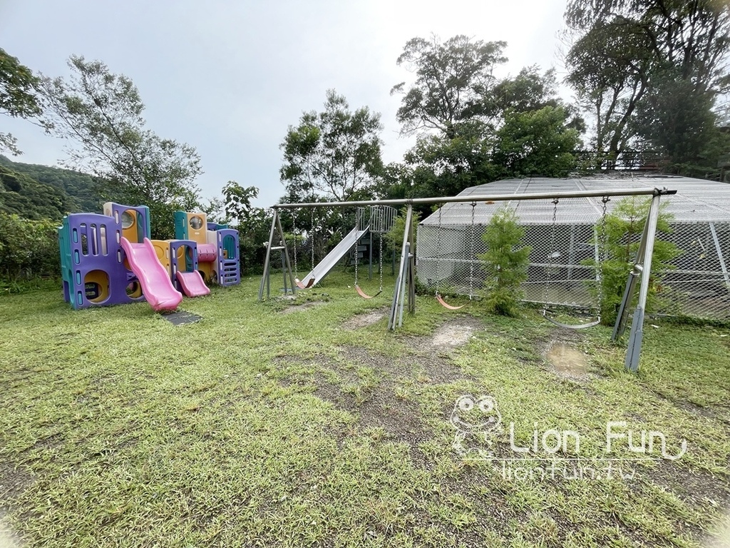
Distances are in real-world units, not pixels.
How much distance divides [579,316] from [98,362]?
7042 millimetres

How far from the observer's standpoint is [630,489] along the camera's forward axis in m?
1.57

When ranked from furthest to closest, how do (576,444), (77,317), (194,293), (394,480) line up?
(194,293), (77,317), (576,444), (394,480)

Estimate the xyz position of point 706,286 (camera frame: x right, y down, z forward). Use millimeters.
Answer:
(5688, 208, 4742)

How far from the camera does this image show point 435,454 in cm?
181

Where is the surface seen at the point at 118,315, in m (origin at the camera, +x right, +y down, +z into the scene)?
(-4.09, 0.69, 4.73)

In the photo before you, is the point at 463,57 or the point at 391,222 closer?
the point at 391,222

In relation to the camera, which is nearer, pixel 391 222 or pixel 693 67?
pixel 391 222

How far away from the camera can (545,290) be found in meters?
5.99

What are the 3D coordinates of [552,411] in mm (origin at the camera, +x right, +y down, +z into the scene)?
(1479, 1081, 2244)

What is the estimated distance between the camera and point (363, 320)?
479 cm

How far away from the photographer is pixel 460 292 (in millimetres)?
6742

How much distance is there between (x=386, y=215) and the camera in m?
9.81

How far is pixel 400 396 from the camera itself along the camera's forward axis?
2.48m

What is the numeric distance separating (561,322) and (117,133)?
13687 mm

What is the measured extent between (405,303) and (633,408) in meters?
3.86

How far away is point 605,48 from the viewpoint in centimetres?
1343

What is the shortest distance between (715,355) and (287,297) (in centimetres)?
653

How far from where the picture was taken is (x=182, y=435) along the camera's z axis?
6.38 ft

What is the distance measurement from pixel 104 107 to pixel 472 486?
13.7 m

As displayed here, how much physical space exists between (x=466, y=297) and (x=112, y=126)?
12.4 m

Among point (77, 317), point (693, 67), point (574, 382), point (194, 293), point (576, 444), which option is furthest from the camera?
point (693, 67)

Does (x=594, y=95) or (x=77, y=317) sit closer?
(x=77, y=317)
